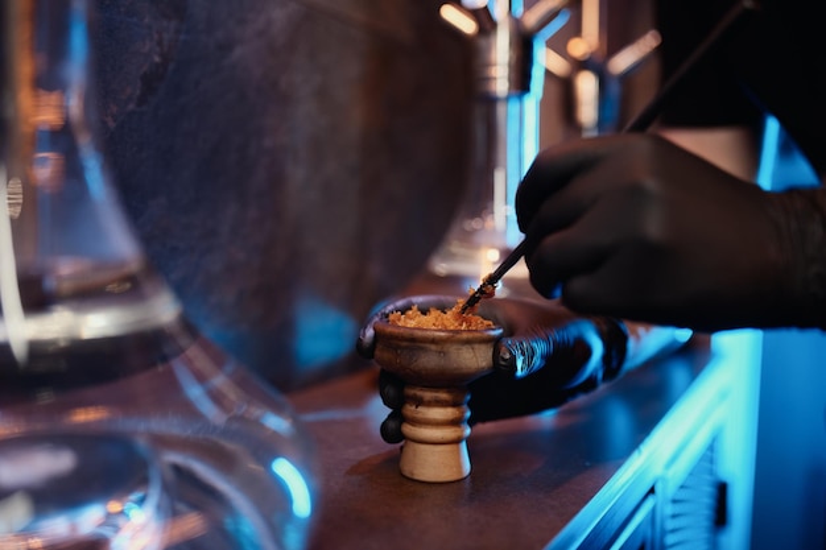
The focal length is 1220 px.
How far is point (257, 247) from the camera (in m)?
0.98
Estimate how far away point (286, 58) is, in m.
1.00
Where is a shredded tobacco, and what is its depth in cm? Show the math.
Pixel: (440, 318)
Opposite edges: (388, 317), (492, 322)
Apparent span = sqrt((492 - 388)^2 + (322 - 317)^2) = 104 px
True span: about 6.4 cm
Distance from the camera = focal length * true span / apparent span = 1220 * 6.4 / 104 = 75.1 cm
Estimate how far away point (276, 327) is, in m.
1.02
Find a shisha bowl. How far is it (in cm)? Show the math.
Pixel: (434, 393)
Opposite edges: (433, 329), (437, 482)
Apparent span = sqrt((437 - 433)^2 + (482 - 329)^2) = 153 px
True span: about 9.2 cm
Distance from the camera = focal length * true span / apparent span = 1220 * 9.2 / 153 = 73.4 cm
